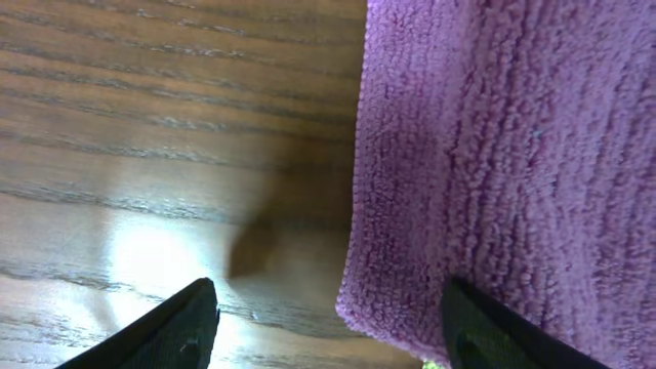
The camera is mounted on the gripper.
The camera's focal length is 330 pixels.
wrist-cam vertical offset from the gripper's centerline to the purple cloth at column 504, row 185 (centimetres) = 3.5 up
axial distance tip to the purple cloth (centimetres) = 0.5
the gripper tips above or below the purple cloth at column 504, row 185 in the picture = below
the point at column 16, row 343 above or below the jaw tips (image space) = below
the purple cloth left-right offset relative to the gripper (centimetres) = 4.6 right
